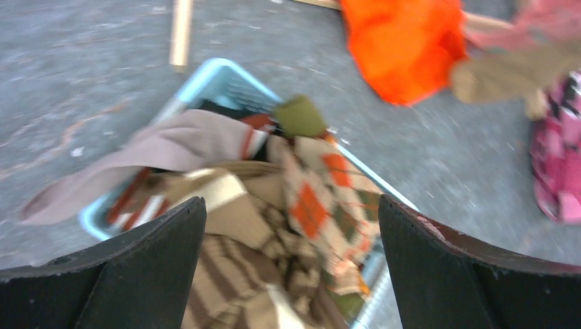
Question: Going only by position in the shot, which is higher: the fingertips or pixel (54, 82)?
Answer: pixel (54, 82)

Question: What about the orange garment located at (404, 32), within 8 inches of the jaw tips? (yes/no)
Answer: no

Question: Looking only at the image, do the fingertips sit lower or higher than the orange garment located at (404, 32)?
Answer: lower

